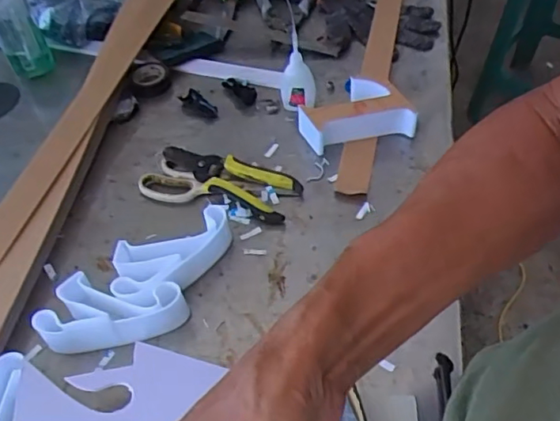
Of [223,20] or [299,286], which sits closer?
[299,286]

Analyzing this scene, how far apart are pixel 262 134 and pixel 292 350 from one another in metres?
0.502

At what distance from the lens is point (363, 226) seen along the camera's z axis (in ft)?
2.042

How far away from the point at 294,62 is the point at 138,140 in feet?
0.739

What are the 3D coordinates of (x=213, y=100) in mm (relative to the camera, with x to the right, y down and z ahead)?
(-91, -153, 778)

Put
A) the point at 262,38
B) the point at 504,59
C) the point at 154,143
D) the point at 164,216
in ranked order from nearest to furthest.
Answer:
the point at 164,216, the point at 154,143, the point at 262,38, the point at 504,59

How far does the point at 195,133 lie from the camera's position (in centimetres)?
74.0

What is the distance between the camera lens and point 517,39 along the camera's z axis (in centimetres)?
183.7

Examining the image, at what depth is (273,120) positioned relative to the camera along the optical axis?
74.6cm

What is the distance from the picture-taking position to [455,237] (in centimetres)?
31.0

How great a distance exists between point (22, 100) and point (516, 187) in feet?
2.346

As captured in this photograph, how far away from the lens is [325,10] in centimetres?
89.2

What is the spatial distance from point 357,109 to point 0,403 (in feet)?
1.576

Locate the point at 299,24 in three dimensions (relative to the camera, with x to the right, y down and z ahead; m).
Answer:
(0.031, -0.294, 0.888)

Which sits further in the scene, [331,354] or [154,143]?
[154,143]

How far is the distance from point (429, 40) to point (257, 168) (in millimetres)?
360

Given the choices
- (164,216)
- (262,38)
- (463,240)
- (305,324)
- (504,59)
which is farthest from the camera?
(504,59)

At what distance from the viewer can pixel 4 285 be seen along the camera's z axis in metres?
0.584

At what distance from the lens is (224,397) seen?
25.2cm

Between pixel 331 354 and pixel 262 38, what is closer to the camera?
pixel 331 354

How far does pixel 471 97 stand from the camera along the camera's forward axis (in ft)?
6.139

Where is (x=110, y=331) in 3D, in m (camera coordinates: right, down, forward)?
(-0.160, 0.114, 0.531)

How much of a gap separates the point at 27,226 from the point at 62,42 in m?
0.361
